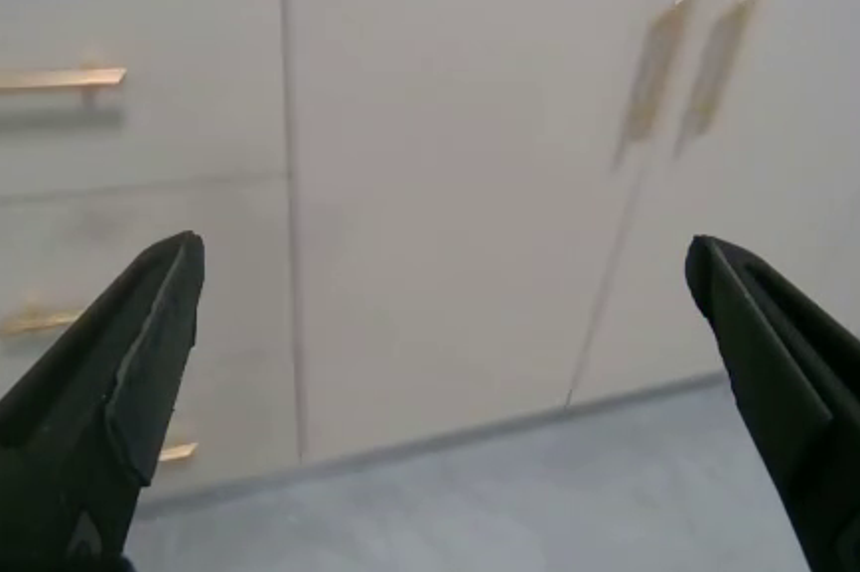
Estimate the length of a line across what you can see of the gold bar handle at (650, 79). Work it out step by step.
Physical span ≈ 16.4 cm
Edge pixels: (630, 142), (676, 0)
Apparent span = √((676 − 630)² + (142 − 0)²) = 149 px
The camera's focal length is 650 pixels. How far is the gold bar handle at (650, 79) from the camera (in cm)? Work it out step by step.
Distance from the camera = focal length × physical span / apparent span = 650 × 16.4 / 149 = 71.5 cm
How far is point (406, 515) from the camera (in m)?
0.94
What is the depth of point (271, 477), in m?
0.95
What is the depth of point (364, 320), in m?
0.82
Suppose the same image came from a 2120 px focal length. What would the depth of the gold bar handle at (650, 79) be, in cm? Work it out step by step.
Distance from the camera = focal length × physical span / apparent span = 2120 × 16.4 / 149 = 233.3 cm
